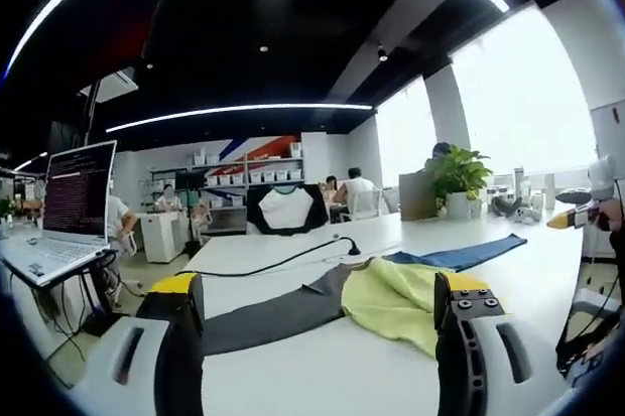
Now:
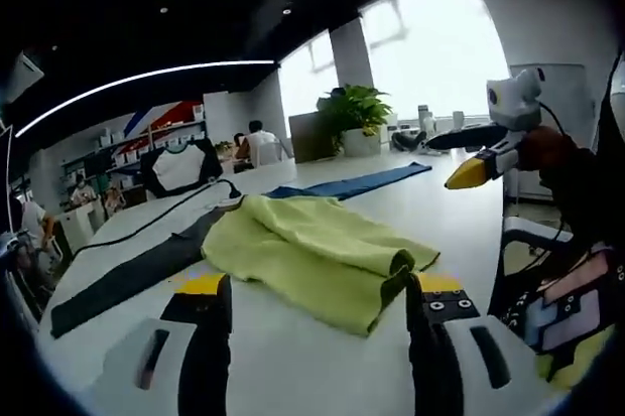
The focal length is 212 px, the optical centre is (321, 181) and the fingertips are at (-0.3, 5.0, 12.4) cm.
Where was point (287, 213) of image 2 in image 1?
[418, 282]
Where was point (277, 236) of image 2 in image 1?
[413, 303]
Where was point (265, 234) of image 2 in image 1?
[399, 299]
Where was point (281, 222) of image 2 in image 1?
[415, 291]
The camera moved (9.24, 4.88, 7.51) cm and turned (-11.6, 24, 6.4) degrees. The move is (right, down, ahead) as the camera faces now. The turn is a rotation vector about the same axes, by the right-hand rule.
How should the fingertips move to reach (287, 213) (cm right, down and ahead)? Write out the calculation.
Match in image 1: (418, 282)
Lens distortion: too large to triangulate
Estimated depth ≈ 33.7 cm
Right of the camera = (x - centre x) * depth / focal length = (287 - 321) * 33.7 / 212 = -5.4 cm
Down from the camera = (y - centre y) * depth / focal length = (213 - 181) * 33.7 / 212 = 5.1 cm
From the fingertips = (right, down, depth) - fingertips = (-5.4, 5.1, 33.7) - (-0.3, 5.0, 12.4) = (-5.1, 0.1, 21.3) cm
Between the fingers? no
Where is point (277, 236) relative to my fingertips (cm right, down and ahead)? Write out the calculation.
Match in image 1: (413, 303)
Lens distortion: too large to triangulate
Estimated depth ≈ 27.8 cm
Right of the camera ≈ -5.9 cm
Down from the camera ≈ 7.4 cm
From the fingertips = (right, down, depth) - fingertips = (-5.9, 7.4, 27.8) - (-0.3, 5.0, 12.4) = (-5.6, 2.4, 15.4) cm
Between the fingers? no
